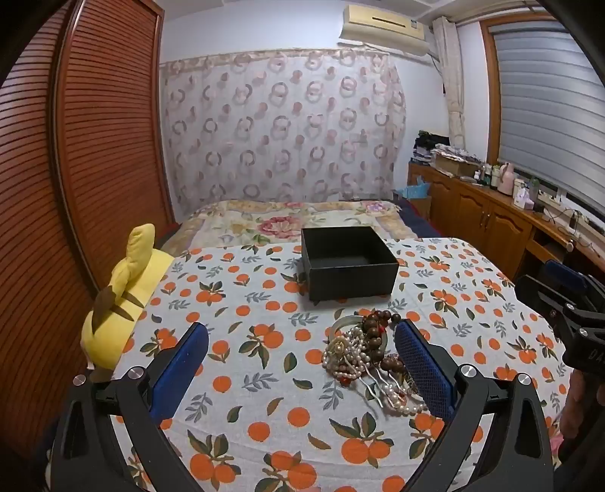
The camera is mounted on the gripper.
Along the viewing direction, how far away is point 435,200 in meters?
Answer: 1.76m
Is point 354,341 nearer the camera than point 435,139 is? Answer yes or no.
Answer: Yes
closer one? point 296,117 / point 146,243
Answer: Point 146,243
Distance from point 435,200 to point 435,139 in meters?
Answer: 0.63m
